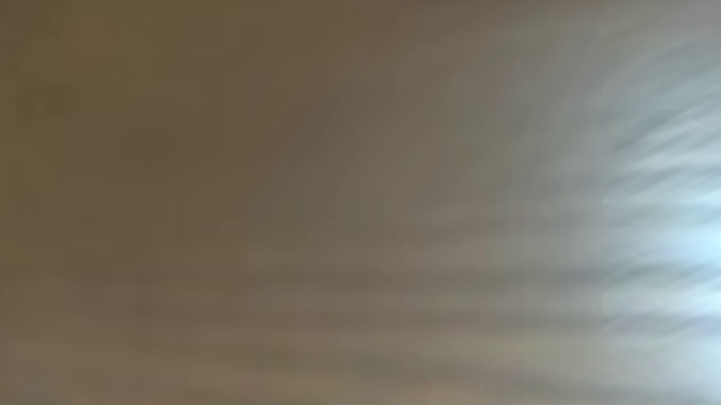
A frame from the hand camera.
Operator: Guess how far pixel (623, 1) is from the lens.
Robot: I'd say 4.6 in.
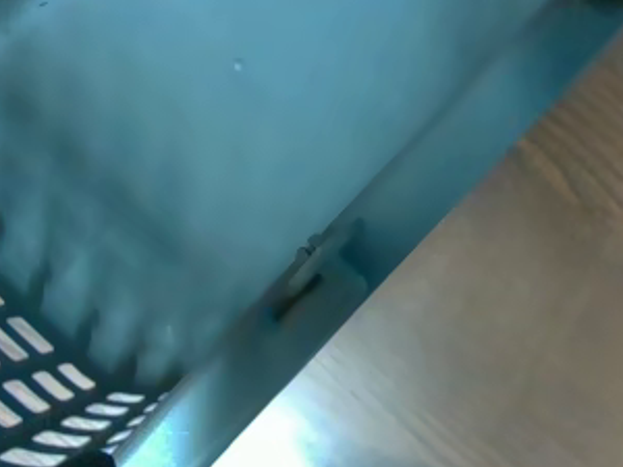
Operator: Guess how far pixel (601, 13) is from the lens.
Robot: I'd say 5.9 in.
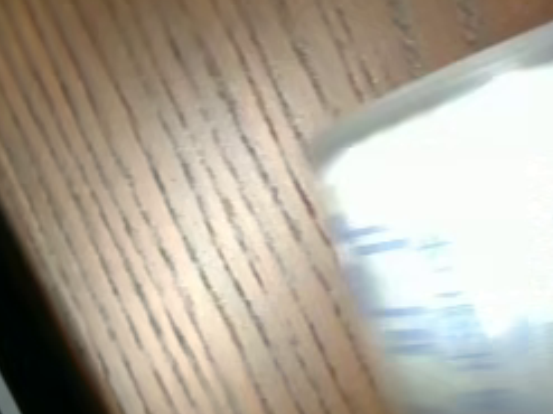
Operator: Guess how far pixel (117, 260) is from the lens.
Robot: I'd say 7.0 in.
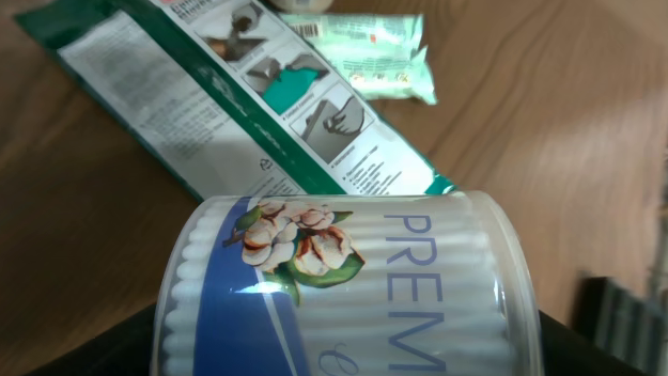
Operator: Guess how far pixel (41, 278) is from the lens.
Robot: I'd say 7.6 in.
